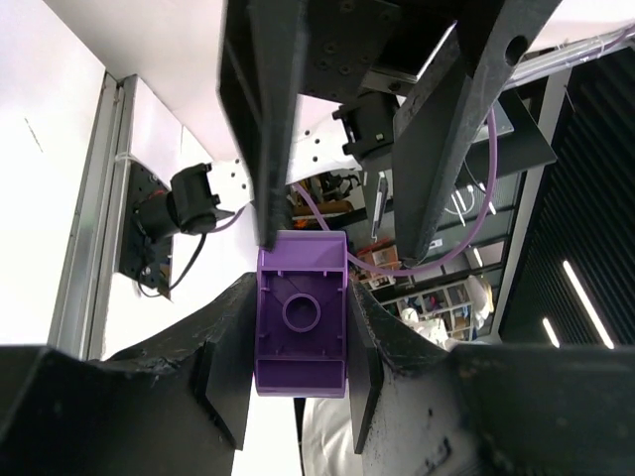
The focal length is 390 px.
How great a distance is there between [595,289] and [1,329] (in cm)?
455.3

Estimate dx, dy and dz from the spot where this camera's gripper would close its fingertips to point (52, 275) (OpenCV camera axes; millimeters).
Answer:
(-283, 20, 270)

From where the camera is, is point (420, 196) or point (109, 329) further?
point (109, 329)

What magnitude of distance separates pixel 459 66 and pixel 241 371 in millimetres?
120

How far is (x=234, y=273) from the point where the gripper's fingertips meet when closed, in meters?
0.73

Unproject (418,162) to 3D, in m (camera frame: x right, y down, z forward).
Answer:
(0.038, -0.030, 0.147)

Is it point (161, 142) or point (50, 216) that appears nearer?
point (50, 216)

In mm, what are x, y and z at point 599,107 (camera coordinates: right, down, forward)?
(2280, -1083, 3112)

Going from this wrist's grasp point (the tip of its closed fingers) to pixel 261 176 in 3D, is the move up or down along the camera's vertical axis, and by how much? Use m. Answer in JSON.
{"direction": "up", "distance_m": 0.037}

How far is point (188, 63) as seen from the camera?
700 millimetres

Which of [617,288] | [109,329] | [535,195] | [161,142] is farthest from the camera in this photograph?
[535,195]

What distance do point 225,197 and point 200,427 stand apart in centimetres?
47.3

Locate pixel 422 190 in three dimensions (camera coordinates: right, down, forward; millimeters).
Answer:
(38, -18, 141)

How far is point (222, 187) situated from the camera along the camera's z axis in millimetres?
529

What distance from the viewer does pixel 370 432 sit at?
8.2cm

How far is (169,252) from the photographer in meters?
0.64

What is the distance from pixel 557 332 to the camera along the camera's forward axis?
4.65 metres

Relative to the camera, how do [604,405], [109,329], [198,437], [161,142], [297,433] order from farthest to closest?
[297,433], [161,142], [109,329], [198,437], [604,405]

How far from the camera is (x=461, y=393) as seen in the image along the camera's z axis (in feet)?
0.13

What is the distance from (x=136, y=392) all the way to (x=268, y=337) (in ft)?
0.29

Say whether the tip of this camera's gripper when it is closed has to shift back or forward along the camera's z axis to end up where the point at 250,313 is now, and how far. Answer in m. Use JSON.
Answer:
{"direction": "back", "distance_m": 0.020}

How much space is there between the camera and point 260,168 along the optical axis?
0.407 ft

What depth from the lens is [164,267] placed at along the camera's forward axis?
23.93 inches

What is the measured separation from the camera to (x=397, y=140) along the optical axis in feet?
0.55

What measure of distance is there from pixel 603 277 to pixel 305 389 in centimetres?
439.0

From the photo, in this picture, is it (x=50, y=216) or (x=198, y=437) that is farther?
(x=50, y=216)

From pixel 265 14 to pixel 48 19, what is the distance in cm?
60.7
